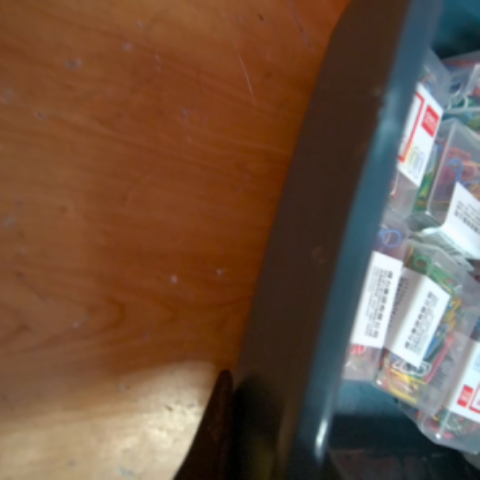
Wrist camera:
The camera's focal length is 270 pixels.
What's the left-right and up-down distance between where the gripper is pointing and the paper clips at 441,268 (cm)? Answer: Move 8.6 centimetres to the right and 1.5 centimetres up to align with the paper clips at 441,268.
